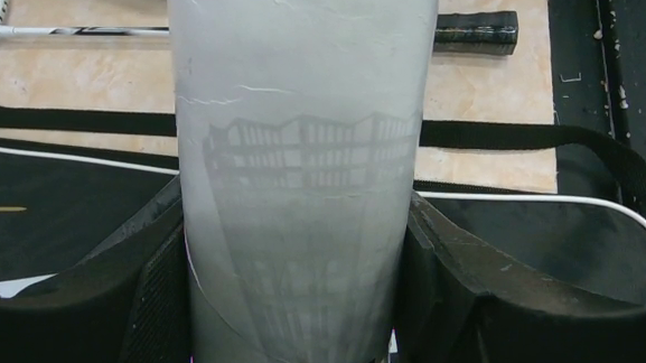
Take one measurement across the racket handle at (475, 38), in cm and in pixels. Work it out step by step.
Real size ≈ 2.7 cm
Edge pixels: (475, 14), (475, 53)
Apparent size = 53 − 14 = 39 px
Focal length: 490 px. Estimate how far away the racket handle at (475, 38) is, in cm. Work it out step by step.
Depth = focal length × real size / apparent size = 490 × 2.7 / 39 = 33.9 cm
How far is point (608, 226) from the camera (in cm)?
25.9
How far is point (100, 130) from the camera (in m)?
0.360
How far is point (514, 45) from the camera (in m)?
0.327
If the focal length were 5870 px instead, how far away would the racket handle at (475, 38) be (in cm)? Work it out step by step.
Depth = focal length × real size / apparent size = 5870 × 2.7 / 39 = 406.4 cm
